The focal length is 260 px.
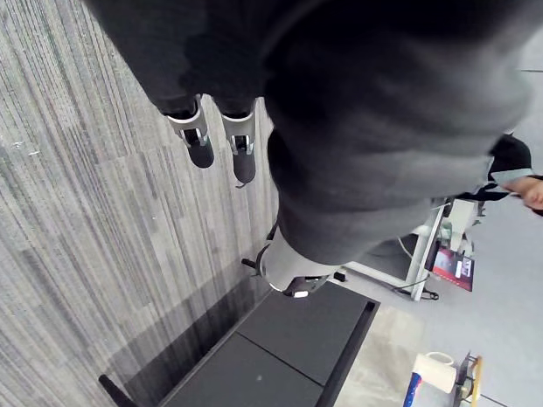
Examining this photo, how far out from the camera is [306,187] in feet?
0.199

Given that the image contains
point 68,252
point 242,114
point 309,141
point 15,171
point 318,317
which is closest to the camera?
point 309,141

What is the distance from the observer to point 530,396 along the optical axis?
3.432ft

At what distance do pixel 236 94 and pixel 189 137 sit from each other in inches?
2.68

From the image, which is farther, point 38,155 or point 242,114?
point 38,155

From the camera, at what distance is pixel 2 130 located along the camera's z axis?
515mm

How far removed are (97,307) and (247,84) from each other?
885 millimetres

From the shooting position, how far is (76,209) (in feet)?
2.127

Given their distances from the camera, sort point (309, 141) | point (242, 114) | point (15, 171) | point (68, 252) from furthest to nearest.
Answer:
point (68, 252) > point (15, 171) > point (242, 114) > point (309, 141)

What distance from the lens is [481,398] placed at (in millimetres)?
1063

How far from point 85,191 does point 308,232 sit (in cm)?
74.5

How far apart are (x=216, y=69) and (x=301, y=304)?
99.1 centimetres

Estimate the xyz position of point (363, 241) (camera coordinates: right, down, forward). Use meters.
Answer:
(0.025, 0.010, 0.071)

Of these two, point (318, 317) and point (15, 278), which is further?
point (318, 317)

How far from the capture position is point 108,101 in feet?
2.152

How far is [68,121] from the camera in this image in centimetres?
59.9

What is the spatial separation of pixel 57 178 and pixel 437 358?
3.968 ft

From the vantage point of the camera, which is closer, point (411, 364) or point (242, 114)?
point (242, 114)

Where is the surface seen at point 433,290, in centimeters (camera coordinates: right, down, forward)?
(101.2, 54.5, 161.0)

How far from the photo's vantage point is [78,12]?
57.2 centimetres

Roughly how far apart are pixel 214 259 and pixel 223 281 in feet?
0.482

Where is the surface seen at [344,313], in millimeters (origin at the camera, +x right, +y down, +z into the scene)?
(259, 392, 919)

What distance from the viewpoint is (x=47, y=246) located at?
615mm
